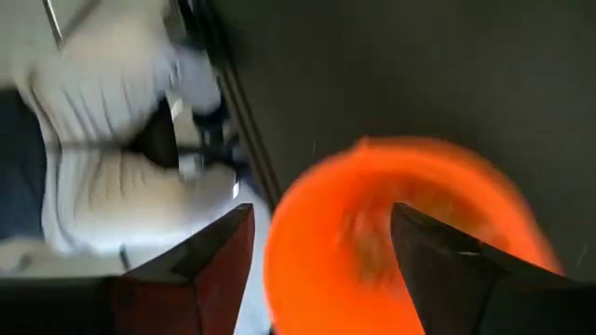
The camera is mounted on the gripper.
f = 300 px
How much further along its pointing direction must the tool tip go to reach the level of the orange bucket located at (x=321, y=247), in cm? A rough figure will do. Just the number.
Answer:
9
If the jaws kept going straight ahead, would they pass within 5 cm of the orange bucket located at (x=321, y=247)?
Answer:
No
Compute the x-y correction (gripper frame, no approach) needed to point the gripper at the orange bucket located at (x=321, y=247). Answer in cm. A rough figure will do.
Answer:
right: 1, then down: 8
